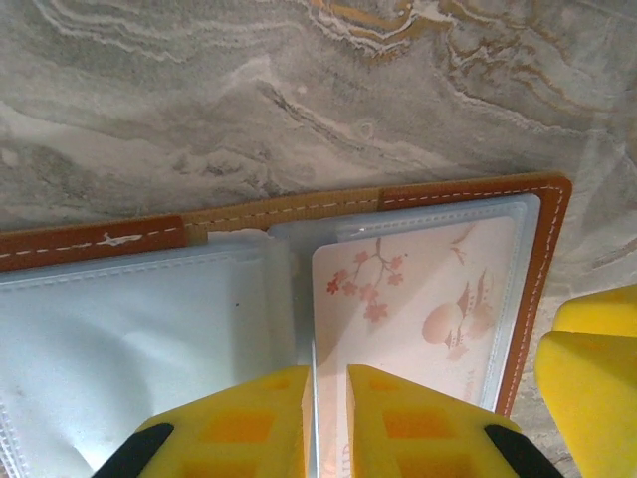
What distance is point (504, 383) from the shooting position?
0.415 ft

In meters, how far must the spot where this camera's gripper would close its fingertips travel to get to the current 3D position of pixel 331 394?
0.009

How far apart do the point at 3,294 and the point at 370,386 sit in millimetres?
69

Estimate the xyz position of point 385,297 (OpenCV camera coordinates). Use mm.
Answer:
(15, 14, 92)

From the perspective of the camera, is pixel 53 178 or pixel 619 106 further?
pixel 619 106

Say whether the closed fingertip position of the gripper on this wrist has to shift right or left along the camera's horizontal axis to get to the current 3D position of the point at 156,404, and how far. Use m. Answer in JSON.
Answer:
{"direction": "left", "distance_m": 0.036}

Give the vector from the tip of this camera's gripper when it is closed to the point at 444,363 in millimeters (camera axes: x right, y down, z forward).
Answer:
(32, 0, 16)

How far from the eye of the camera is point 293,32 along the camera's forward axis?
74mm

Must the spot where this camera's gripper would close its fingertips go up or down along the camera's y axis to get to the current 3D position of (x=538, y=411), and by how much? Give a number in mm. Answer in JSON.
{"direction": "down", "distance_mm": 38}

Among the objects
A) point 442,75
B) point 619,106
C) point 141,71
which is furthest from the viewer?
point 619,106

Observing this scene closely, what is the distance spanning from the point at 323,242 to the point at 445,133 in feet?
0.136

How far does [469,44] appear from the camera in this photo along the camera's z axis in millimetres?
88

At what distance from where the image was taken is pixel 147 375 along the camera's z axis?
0.079m

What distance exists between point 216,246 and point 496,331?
8.2 cm

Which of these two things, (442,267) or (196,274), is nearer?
(196,274)

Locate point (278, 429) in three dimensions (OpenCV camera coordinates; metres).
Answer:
(-0.007, 0.030, 0.062)

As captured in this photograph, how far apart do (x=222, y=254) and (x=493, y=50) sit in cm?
7.7

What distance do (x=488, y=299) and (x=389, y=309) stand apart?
30 mm

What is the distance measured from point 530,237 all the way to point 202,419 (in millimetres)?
88

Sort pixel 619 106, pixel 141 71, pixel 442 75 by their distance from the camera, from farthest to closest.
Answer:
pixel 619 106 > pixel 442 75 > pixel 141 71

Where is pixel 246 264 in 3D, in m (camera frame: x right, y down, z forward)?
(-0.015, 0.005, 0.077)

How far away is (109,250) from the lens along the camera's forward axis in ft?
0.238

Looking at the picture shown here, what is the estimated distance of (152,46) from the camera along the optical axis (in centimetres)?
6.7

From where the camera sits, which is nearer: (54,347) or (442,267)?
(54,347)

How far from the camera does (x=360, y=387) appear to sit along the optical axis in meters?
0.076

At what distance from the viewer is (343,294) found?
87 millimetres

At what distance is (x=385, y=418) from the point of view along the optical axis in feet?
0.222
